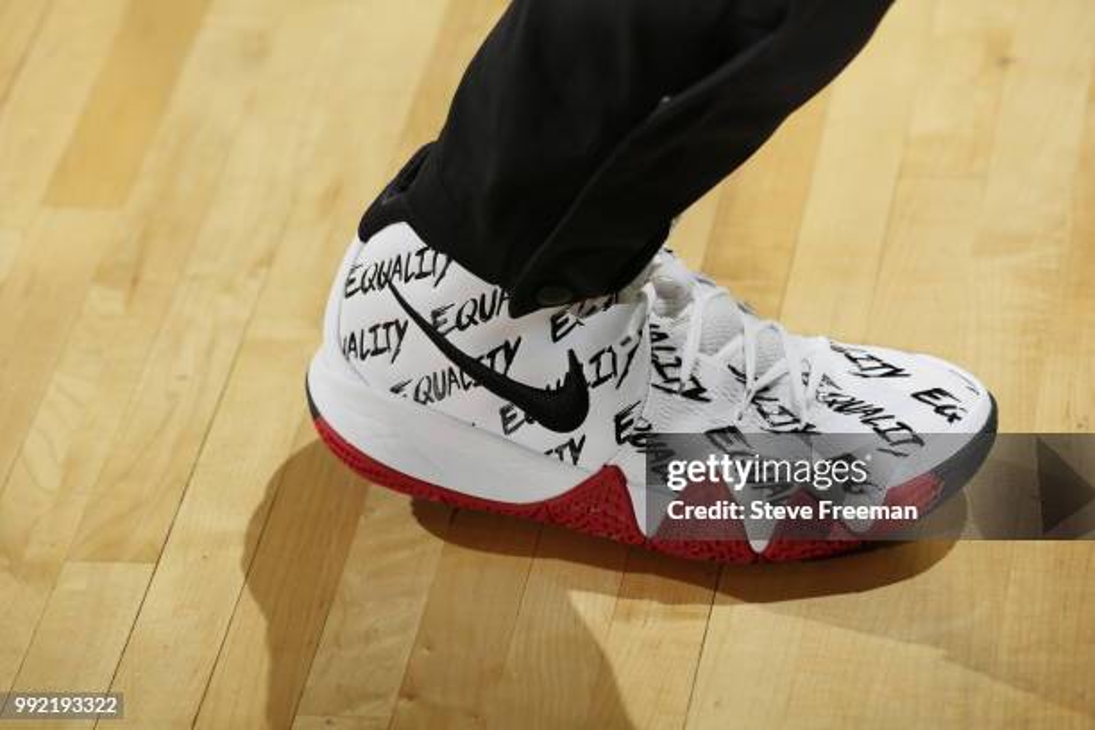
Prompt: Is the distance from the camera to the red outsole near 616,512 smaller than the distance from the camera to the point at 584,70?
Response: No.

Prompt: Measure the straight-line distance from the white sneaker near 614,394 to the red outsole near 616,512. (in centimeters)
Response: 5.6 cm.

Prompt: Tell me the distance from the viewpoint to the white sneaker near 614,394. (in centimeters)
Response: 113.8 cm.

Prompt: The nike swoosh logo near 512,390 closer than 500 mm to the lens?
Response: No.

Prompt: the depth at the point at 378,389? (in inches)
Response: 45.3 in.

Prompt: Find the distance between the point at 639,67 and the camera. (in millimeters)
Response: 987 mm.

